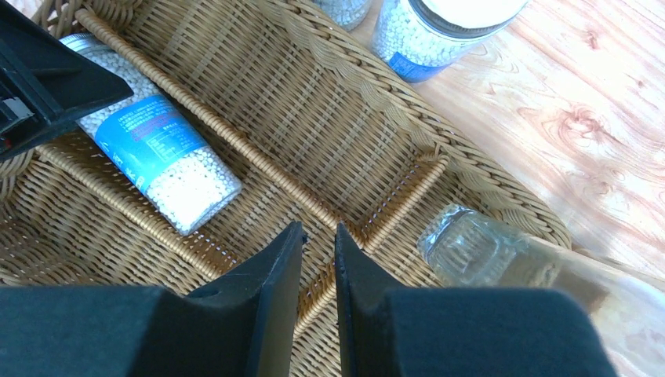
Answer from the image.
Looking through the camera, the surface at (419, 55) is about 18.8 centimetres away.
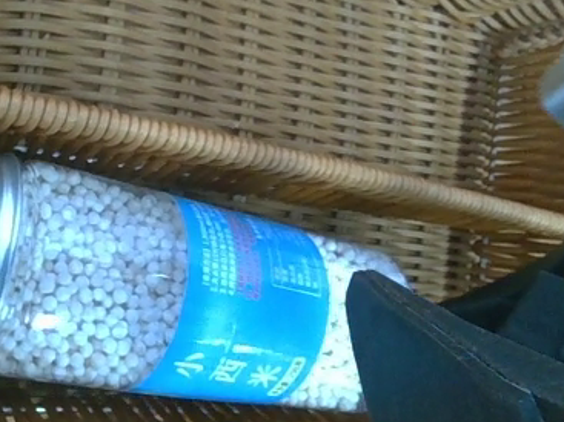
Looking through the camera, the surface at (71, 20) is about 21.2 centimetres away.
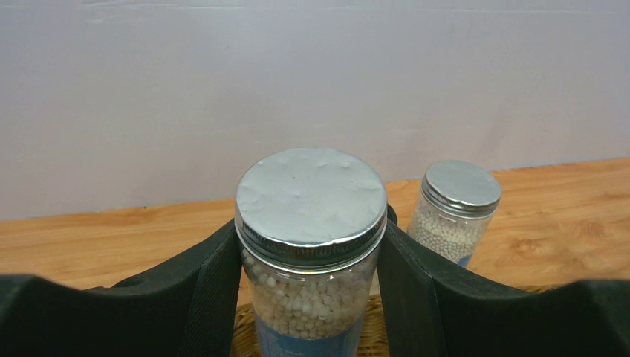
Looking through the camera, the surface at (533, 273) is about 36.5 centimetres away.
